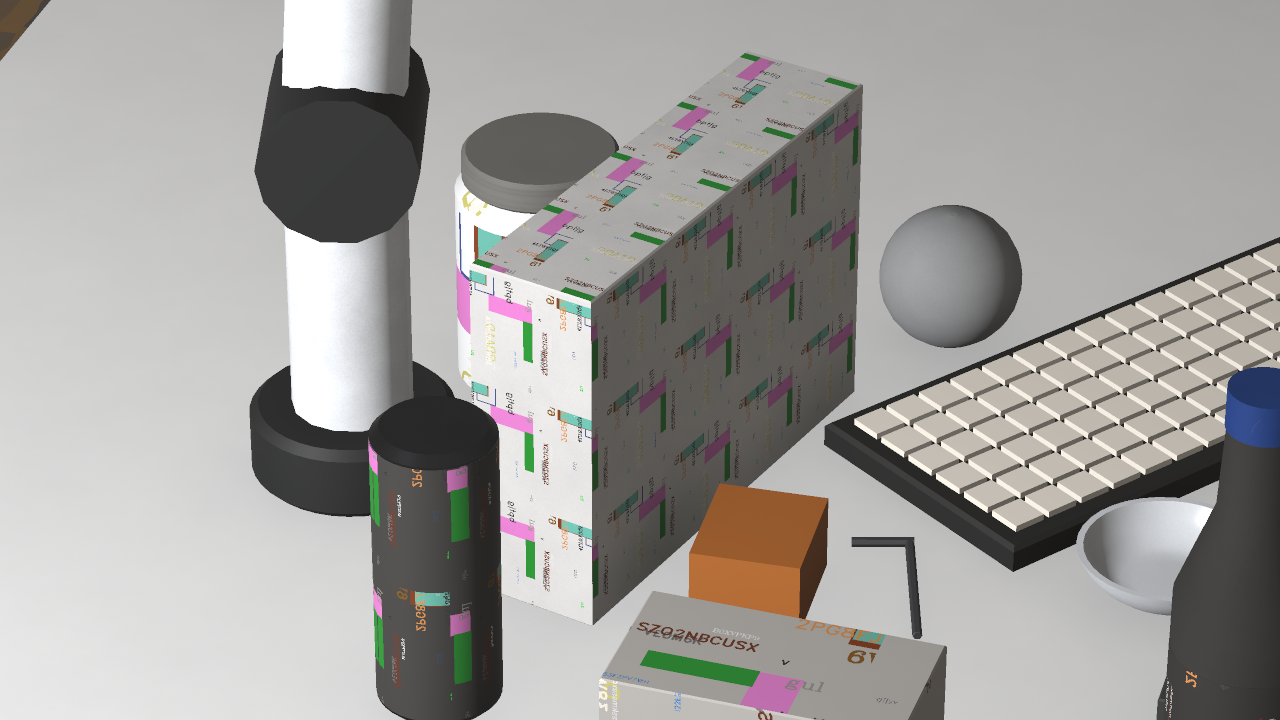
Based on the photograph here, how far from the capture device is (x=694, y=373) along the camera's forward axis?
212.1 cm

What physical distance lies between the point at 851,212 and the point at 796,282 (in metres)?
0.05

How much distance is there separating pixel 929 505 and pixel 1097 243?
26.3 centimetres

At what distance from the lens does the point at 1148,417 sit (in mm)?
2219

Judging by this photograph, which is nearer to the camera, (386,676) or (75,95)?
(386,676)

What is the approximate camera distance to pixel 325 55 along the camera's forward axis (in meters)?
2.08

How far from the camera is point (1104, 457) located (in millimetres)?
2191

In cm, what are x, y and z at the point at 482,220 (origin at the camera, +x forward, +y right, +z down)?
(220.6, -7.1, -6.3)

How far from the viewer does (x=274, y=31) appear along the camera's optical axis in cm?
257.7

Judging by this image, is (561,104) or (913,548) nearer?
(913,548)

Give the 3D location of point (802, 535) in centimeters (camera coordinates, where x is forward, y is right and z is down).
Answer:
(210.3, 7.0, 7.5)

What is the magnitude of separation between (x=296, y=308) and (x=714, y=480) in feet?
0.65

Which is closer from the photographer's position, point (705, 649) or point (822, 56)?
point (705, 649)

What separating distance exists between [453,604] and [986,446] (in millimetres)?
306

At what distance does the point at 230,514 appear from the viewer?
218.1 cm

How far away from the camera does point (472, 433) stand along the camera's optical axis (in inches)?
78.22

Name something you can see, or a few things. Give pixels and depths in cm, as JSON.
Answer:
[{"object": "box", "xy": [669, 328], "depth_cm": 208.9}, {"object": "keyboard", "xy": [1077, 413], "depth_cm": 222.2}]

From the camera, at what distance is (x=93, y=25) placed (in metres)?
2.58
